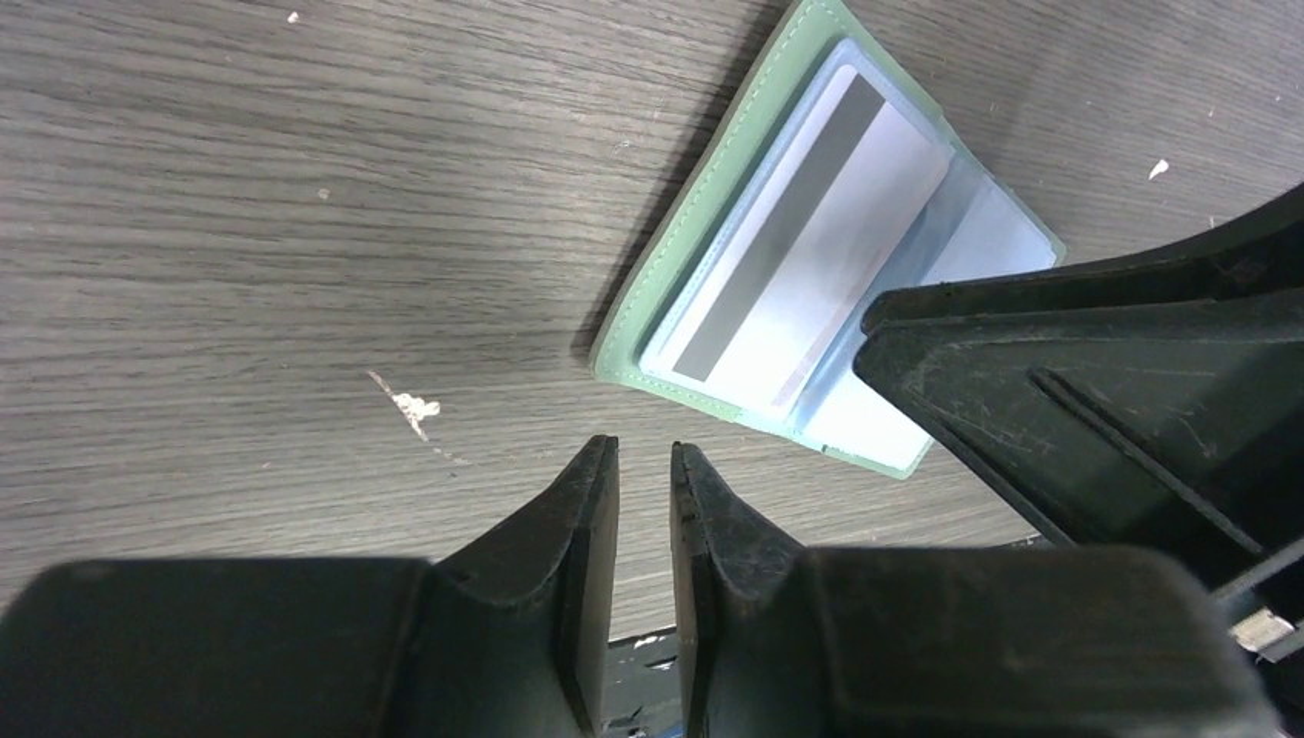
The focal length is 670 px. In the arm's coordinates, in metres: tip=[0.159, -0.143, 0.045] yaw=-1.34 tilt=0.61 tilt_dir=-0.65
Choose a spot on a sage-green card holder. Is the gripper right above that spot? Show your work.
Sage-green card holder: pixel (840, 206)
Going straight down, the gripper lands at: (581, 386)
Error right in the picture: about 0.070 m
Error up in the picture: about 0.042 m
Picture right, in the arm's axes = (cos(yaw), sin(yaw)) = (cos(-1.34), sin(-1.34)) = (0.229, -0.973)
Picture up, in the arm's axes = (-sin(yaw), cos(yaw)) = (0.973, 0.229)
Move = error right * picture right + error up * picture up = 0.070 * (0.229, -0.973) + 0.042 * (0.973, 0.229) = (0.057, -0.058) m
Goal = tip + move = (0.159, -0.143) + (0.057, -0.058) = (0.216, -0.201) m
Distance to move = sqrt(0.057^2 + (-0.058)^2) = 0.081 m
Lined up (within 0.02 m)? 0.081 >= 0.02, so no
